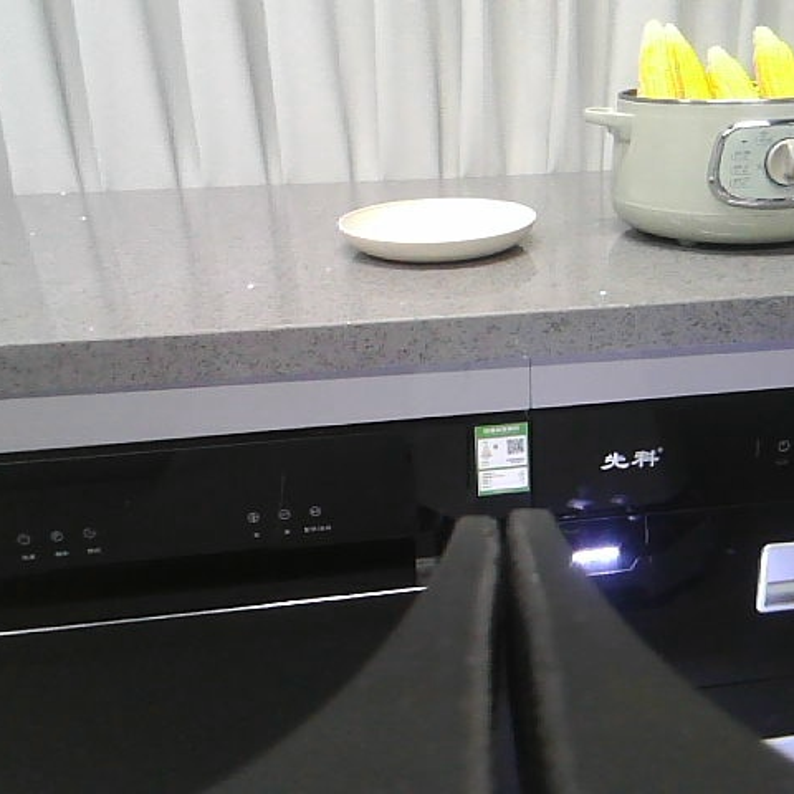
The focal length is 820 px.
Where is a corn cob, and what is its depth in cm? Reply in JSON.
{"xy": [690, 78], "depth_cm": 84.9}
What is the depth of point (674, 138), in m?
0.743
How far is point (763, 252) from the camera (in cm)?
76.4
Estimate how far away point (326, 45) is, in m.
1.137
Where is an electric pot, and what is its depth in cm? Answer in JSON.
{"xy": [708, 169], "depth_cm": 73.1}
